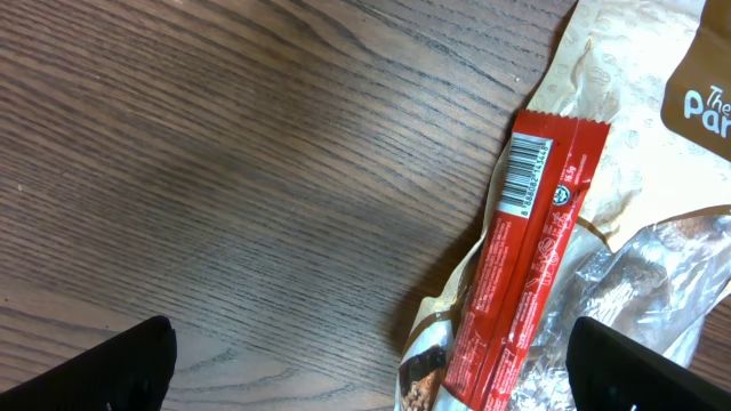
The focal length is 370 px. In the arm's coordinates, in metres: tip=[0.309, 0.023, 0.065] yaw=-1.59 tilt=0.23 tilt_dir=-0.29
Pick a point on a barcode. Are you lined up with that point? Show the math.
Barcode: at (529, 147)
Spot straight below the gripper: (354, 242)
Error right in the picture ~ 0.069 m
Error up in the picture ~ 0.044 m
Picture right, in the arm's axes = (cos(yaw), sin(yaw)) = (cos(-1.59), sin(-1.59)) = (-0.019, -1.000)
Picture up, in the arm's axes = (-sin(yaw), cos(yaw)) = (1.000, -0.019)
Move = error right * picture right + error up * picture up = 0.069 * (-0.019, -1.000) + 0.044 * (1.000, -0.019) = (0.043, -0.070) m
New position = tip + move = (0.309, 0.023) + (0.043, -0.070) = (0.352, -0.047) m
Length of the move = sqrt(0.043**2 + (-0.070)**2) = 0.082 m
Lined up (within 0.02 m)? 0.082 >= 0.02, so no
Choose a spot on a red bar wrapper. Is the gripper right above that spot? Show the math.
Red bar wrapper: at (556, 143)
Spot straight below the gripper: (354, 242)
Error right in the picture ~ 0.078 m
Error up in the picture ~ 0.047 m
Picture right, in the arm's axes = (cos(yaw), sin(yaw)) = (cos(-1.59), sin(-1.59)) = (-0.019, -1.000)
Picture up, in the arm's axes = (-sin(yaw), cos(yaw)) = (1.000, -0.019)
Move = error right * picture right + error up * picture up = 0.078 * (-0.019, -1.000) + 0.047 * (1.000, -0.019) = (0.046, -0.079) m
New position = tip + move = (0.309, 0.023) + (0.046, -0.079) = (0.355, -0.056) m
Length of the move = sqrt(0.046**2 + (-0.079)**2) = 0.091 m
Lined up (within 0.02 m)? 0.091 >= 0.02, so no
